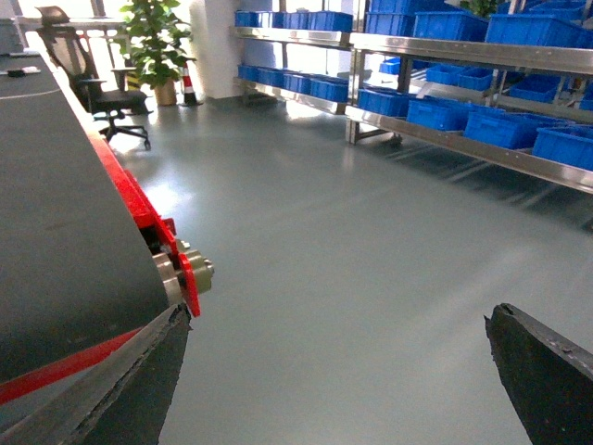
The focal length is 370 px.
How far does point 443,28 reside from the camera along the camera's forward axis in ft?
7.631

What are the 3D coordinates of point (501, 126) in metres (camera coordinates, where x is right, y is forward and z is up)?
(1.196, 2.243, 0.625)

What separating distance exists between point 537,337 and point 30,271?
0.559 m

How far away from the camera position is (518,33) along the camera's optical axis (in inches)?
80.00

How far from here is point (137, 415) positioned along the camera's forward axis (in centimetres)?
7.5

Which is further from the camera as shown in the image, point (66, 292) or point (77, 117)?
point (77, 117)

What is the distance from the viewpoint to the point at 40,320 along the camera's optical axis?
1.375 feet

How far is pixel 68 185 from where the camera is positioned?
70.2cm

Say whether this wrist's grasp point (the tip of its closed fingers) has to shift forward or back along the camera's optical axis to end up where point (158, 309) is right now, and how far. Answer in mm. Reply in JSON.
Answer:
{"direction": "forward", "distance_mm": 387}

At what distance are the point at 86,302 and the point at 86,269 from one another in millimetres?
55

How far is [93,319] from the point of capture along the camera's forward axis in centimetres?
44.4

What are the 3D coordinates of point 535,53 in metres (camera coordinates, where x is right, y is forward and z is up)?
(1.202, 1.930, 0.920)

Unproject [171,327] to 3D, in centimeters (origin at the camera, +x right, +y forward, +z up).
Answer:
(-3.1, 8.6, -2.3)

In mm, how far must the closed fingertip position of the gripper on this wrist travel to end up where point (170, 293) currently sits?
440

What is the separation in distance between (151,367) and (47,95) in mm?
1676

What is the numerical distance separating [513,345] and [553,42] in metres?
2.512

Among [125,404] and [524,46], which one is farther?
[524,46]

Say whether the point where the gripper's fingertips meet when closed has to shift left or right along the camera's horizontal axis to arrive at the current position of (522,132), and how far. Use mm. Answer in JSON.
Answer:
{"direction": "right", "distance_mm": 1308}

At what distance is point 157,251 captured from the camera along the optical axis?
0.579 m

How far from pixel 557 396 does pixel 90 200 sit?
2.346ft

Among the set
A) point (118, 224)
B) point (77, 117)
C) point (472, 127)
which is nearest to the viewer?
point (118, 224)

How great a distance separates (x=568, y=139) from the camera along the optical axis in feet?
6.412

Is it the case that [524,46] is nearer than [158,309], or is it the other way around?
[158,309]

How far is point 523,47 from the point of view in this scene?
77.31 inches

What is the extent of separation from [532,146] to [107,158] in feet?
7.928

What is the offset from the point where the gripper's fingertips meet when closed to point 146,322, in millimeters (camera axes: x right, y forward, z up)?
(-216, 389, -99)

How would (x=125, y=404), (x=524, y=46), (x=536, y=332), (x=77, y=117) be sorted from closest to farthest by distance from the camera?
(x=125, y=404), (x=536, y=332), (x=77, y=117), (x=524, y=46)
